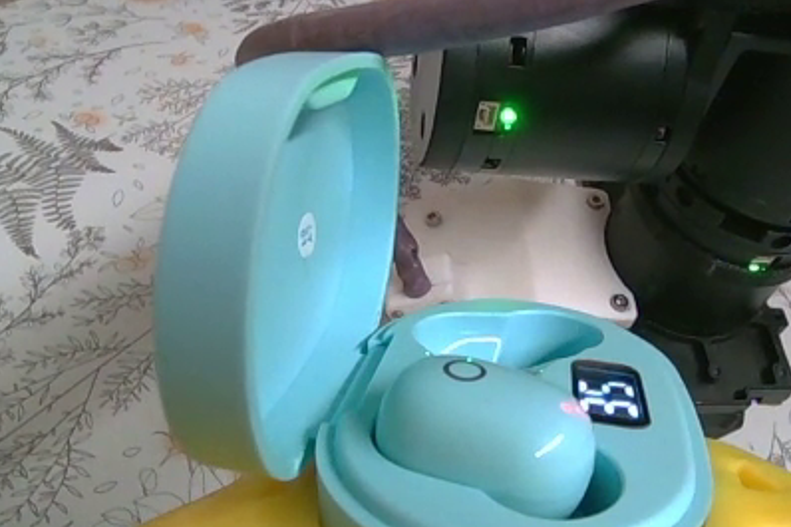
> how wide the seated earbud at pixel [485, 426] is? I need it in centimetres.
approximately 1.1 cm
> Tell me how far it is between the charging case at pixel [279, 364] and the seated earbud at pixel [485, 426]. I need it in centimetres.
approximately 2.4 cm
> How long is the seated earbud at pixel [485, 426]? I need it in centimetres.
approximately 2.0 cm
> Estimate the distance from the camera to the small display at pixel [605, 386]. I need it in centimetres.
approximately 8.8 cm
